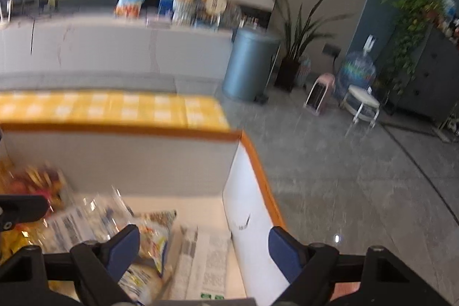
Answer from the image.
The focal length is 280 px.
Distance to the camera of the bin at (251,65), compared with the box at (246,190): farther.
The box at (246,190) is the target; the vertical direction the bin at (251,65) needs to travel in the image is down.
